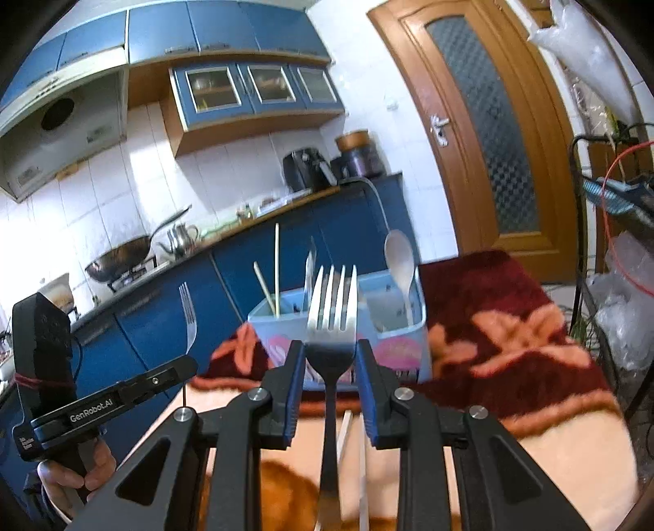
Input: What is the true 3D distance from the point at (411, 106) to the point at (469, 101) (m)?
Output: about 0.376m
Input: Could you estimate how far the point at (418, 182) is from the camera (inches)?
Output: about 55.3in
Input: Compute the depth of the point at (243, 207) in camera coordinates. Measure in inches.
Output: about 51.7in
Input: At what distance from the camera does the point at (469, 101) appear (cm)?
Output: about 87.1cm
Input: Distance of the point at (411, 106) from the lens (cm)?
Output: about 114.3cm
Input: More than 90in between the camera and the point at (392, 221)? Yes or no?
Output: no
